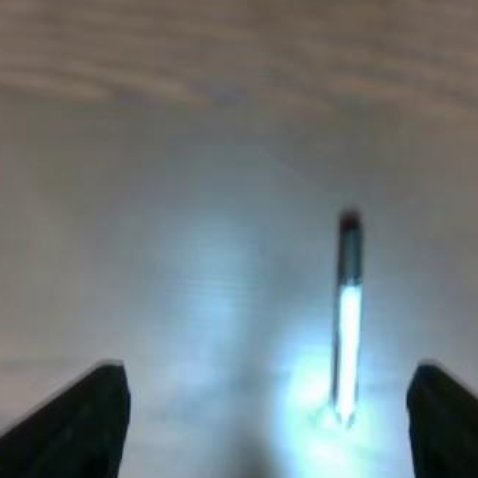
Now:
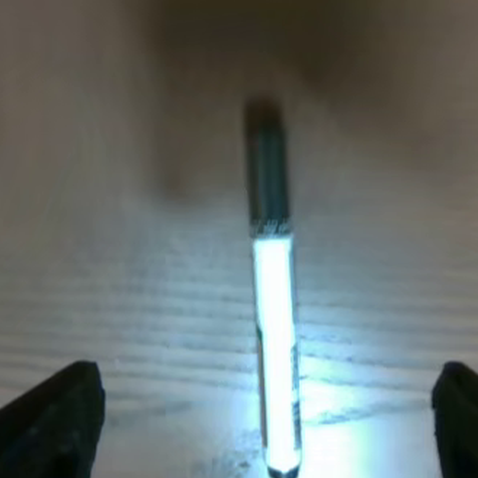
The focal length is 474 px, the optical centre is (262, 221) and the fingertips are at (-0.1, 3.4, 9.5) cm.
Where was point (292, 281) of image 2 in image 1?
[360, 310]
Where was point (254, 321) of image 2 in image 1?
[335, 330]
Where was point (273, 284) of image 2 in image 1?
[350, 312]
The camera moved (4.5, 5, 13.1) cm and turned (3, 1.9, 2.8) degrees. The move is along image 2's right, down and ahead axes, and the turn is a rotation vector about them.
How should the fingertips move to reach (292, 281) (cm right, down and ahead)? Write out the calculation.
In image 1: (360, 310)
Lens distortion: small
Without the rotation = (360, 310) rotated by (-3, -1.9, -2.8) degrees = (350, 331)
Parallax in x = 350 - 292 = 58 px
Pixels from centre = 350 - 262 = 88 px
Depth = (focal length * move right - pixels from centre * move ahead) / parallax = (474 * 4.5 - 88 * 13.1) / 58 = (2133 - 1152.8) / 58 = 980.2 / 58 = 16.9 cm
Right of the camera = (x - centre x) * depth / focal length = (292 - 262) * 16.9 / 474 = 1.1 cm
Down from the camera = (y - centre y) * depth / focal length = (281 - 221) * 16.9 / 474 = 2.1 cm
From the fingertips = (right, down, depth) - fingertips = (1.1, 2.1, 16.9) - (-0.1, 3.4, 9.5) = (1.2, -1.3, 7.4) cm
Between the fingers? no
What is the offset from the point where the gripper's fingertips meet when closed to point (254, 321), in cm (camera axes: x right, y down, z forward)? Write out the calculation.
In image 1: (335, 330)
Lens distortion: small
Without the rotation = (335, 330) rotated by (-3, -1.9, -2.8) degrees = (326, 353)
Parallax in x = 326 - 254 = 72 px
Pixels from centre = 326 - 262 = 64 px
Depth = (focal length * move right - pixels from centre * move ahead) / parallax = (474 * 4.5 - 64 * 13.1) / 72 = (2133 - 838.4) / 72 = 1294.6 / 72 = 18.0 cm
Right of the camera = (x - centre x) * depth / focal length = (254 - 262) * 18.0 / 474 = -0.3 cm
Down from the camera = (y - centre y) * depth / focal length = (321 - 221) * 18.0 / 474 = 3.8 cm
From the fingertips = (right, down, depth) - fingertips = (-0.3, 3.8, 18.0) - (-0.1, 3.4, 9.5) = (-0.2, 0.4, 8.5) cm
Between the fingers? no
